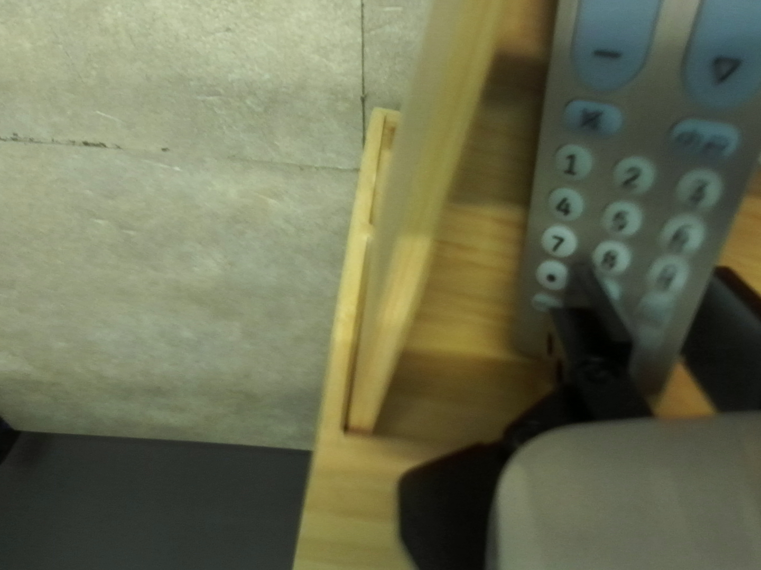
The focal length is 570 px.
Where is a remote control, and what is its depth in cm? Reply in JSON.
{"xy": [673, 68], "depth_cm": 11.3}
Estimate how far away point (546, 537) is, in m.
0.068
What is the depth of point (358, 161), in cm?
26.9
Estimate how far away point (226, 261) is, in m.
0.324
